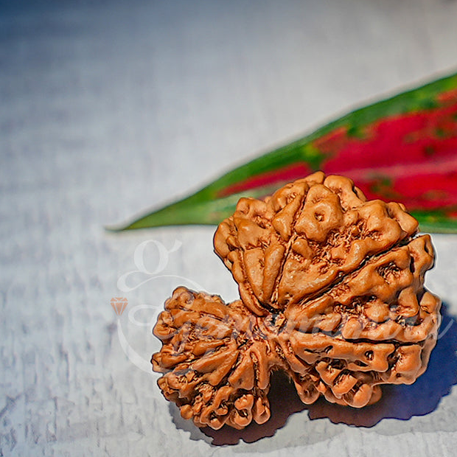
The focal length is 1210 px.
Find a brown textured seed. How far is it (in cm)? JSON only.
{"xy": [303, 307], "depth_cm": 13.4}
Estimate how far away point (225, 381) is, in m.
0.135
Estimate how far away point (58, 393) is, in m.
0.147
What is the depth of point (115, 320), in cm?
15.4
